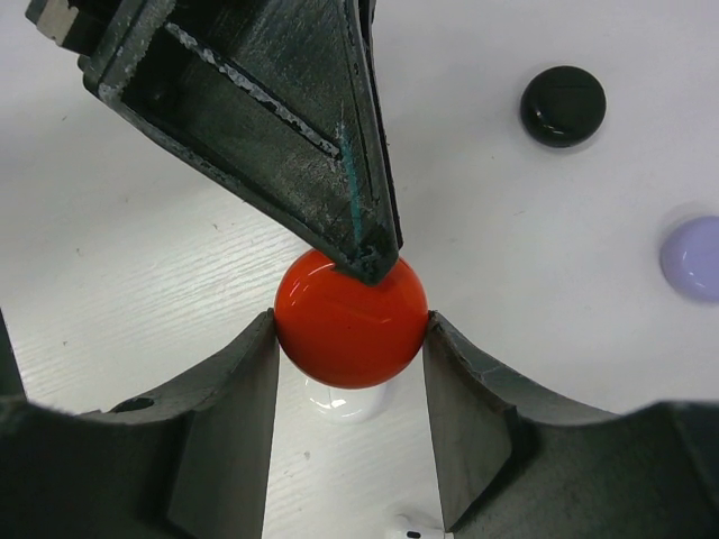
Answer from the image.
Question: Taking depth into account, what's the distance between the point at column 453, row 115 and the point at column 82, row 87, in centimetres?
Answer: 24.8 centimeters

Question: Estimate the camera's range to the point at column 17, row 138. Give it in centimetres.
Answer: 29.0 centimeters

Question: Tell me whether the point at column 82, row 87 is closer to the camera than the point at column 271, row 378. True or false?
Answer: false

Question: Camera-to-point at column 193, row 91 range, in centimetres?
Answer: 10.7 centimeters

